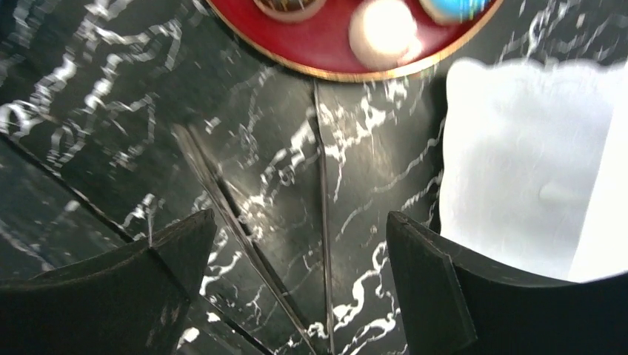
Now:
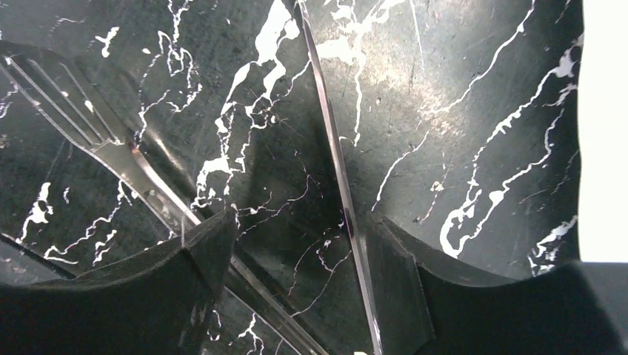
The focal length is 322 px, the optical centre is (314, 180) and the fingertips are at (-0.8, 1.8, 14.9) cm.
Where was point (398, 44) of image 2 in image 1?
[363, 154]
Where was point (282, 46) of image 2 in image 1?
[304, 143]
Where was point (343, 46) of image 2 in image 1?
[335, 150]
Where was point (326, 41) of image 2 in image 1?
[327, 145]
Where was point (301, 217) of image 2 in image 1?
[298, 235]
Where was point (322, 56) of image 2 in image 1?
[324, 152]
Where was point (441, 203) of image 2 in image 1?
[374, 237]
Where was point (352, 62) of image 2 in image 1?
[339, 158]
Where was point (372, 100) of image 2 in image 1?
[346, 178]
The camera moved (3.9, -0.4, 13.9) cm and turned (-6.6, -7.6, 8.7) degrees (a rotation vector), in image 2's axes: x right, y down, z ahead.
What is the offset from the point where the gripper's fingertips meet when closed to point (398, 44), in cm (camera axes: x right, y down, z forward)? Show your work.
Same point in image 1: (363, 154)
Lens distortion: small
With the camera's turn undone = (363, 154) rotated by (6.6, 7.6, -8.7) degrees = (401, 104)
Disparity in y = 104 - 44 = 60 px
Pixels from centre = 104 - 180 = -76 px
Depth = (focal length × move down - pixels from centre × move ahead) / disparity = (322 × (-0.4) - (-76) × 13.9) / 60 = (-128.8 - (-1056.4)) / 60 = 927.6 / 60 = 15.5 cm
Right of the camera = (x - centre x) × depth / focal length = (398 - 314) × 15.5 / 322 = 4.0 cm
Down from the camera = (y - centre y) × depth / focal length = (44 - 180) × 15.5 / 322 = -6.5 cm
From the fingertips = (right, down, depth) - fingertips = (4.0, -6.5, 15.5) - (-0.8, 1.8, 14.9) = (4.8, -8.3, 0.6) cm
Between the fingers? no
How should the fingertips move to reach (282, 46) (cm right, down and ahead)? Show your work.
Same point in image 1: (304, 143)
Lens distortion: small
With the camera's turn undone = (304, 143) rotated by (6.6, 7.6, -8.7) degrees = (338, 103)
Disparity in y = 103 - 46 = 57 px
Pixels from centre = 103 - 180 = -77 px
Depth = (focal length × move down - pixels from centre × move ahead) / disparity = (322 × (-0.4) - (-77) × 13.9) / 57 = (-128.8 - (-1070.3)) / 57 = 941.5 / 57 = 16.5 cm
Right of the camera = (x - centre x) × depth / focal length = (282 - 314) × 16.5 / 322 = -1.6 cm
Down from the camera = (y - centre y) × depth / focal length = (46 - 180) × 16.5 / 322 = -6.9 cm
From the fingertips = (right, down, depth) - fingertips = (-1.6, -6.9, 16.5) - (-0.8, 1.8, 14.9) = (-0.8, -8.7, 1.6) cm
Between the fingers? no
